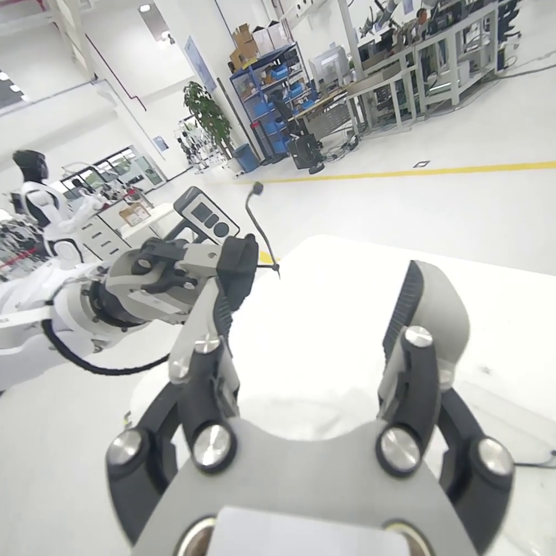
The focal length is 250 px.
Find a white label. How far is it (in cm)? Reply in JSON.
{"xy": [253, 546], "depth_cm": 4.3}
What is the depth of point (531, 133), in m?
1.978
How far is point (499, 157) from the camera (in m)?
1.918
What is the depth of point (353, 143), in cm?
368.6
